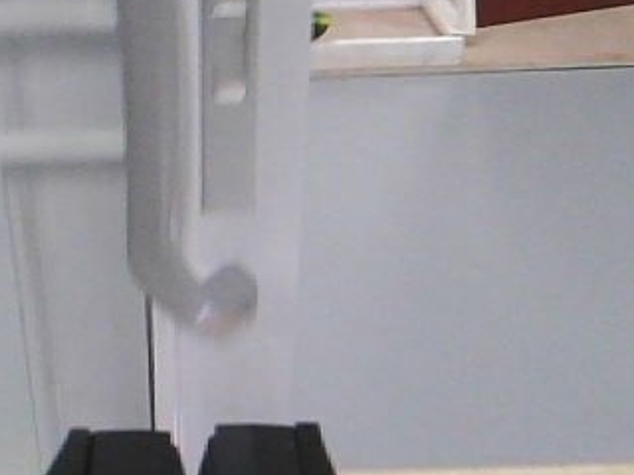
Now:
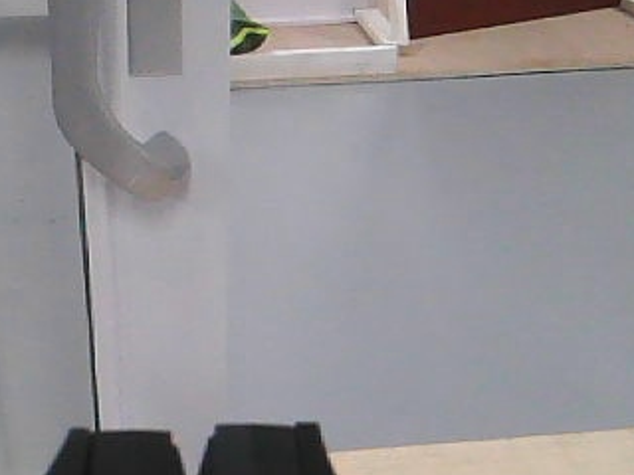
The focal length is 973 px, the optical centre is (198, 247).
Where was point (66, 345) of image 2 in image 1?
hidden
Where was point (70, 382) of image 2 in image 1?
out of view
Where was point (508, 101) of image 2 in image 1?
[575, 97]
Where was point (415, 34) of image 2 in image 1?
[482, 22]
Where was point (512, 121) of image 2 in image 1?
[579, 119]
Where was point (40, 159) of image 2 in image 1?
[111, 282]
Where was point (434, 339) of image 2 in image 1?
[489, 354]
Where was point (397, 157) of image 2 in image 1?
[458, 155]
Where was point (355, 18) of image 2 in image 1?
[421, 4]
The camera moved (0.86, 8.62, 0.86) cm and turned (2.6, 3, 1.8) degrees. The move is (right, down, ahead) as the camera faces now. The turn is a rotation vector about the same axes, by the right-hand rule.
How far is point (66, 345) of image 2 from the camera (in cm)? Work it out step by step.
Match in image 1: hidden, so can't triangulate
Estimated depth ≈ 54.6 cm
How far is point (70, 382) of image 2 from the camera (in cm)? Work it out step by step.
Match in image 1: out of view, so can't triangulate
Estimated depth ≈ 56.0 cm
